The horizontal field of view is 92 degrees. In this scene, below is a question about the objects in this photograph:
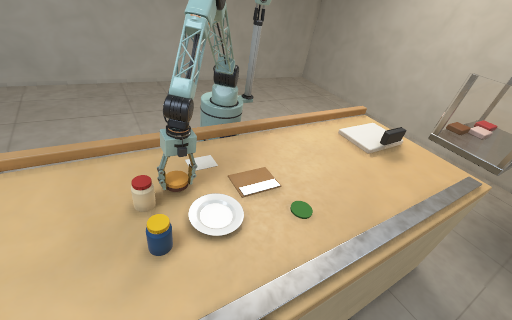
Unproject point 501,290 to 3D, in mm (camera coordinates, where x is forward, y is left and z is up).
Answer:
(2000, -1981, -1053)

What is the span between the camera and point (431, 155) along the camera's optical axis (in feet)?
5.723

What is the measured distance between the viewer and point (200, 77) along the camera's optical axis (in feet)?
15.536

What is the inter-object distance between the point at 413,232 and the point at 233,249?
0.814m

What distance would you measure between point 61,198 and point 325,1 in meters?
5.736

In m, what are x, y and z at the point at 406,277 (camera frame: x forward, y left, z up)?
(1.958, -1.189, -0.929)

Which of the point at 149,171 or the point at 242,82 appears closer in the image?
the point at 149,171

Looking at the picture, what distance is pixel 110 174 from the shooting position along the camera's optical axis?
110.3 cm

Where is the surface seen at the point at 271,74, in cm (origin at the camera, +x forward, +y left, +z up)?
(554.0, -34.7, 191.2)

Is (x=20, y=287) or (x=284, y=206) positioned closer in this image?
(x=20, y=287)

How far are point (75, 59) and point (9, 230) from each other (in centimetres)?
373.3

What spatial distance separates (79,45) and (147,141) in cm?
338.2

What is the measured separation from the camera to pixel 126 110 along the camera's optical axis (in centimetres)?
338.2

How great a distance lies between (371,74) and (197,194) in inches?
177.31

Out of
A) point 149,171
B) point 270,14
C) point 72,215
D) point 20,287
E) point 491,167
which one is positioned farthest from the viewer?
point 270,14

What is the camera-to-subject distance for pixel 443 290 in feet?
6.289

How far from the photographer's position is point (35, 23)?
319.0 centimetres

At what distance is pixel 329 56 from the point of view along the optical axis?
522.9 centimetres

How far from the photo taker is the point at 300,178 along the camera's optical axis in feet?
4.251

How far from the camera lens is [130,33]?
148.40 inches

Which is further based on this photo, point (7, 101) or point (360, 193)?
point (7, 101)

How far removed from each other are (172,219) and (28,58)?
3976 millimetres

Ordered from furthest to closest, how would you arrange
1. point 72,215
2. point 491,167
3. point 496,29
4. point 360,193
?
point 496,29 → point 491,167 → point 360,193 → point 72,215
